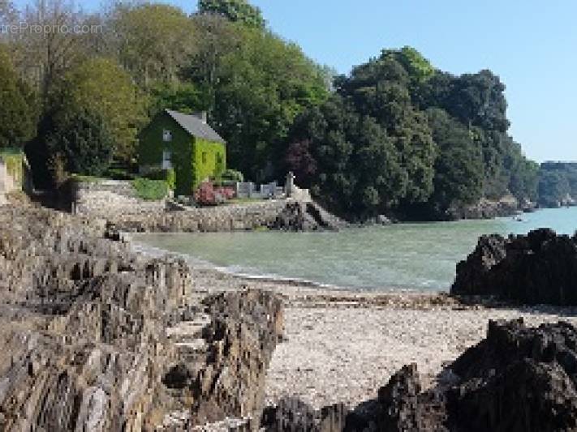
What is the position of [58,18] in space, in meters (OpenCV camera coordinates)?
(-17.52, -15.05, 58.44)

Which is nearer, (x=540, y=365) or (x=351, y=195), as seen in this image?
(x=540, y=365)

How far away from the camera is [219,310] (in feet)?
48.5

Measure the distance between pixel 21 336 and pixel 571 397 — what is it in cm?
579

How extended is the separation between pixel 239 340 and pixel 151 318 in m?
1.80

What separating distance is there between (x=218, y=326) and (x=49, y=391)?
4.88 m

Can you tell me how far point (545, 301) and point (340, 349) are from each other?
9848 mm

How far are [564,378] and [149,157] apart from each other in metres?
55.1

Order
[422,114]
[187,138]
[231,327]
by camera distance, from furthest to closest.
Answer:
[422,114] > [187,138] > [231,327]

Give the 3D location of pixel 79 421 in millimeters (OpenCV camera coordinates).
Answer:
(-2045, 2013, 7539)

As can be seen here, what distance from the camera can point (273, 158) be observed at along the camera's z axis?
232ft

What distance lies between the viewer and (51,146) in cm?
5100

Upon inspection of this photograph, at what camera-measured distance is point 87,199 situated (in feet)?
158

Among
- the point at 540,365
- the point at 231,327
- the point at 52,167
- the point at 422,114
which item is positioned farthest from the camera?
the point at 422,114

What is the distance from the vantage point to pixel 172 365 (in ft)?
35.3

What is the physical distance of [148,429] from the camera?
882 cm

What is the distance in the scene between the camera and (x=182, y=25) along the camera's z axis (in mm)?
73838

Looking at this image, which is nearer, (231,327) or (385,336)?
(231,327)

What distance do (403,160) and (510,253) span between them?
166 feet

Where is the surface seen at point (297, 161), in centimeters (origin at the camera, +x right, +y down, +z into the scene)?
(78, -475, 6719)

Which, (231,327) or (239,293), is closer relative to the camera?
(231,327)

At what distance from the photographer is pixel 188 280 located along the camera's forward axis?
1921 cm

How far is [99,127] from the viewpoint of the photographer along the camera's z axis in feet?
168
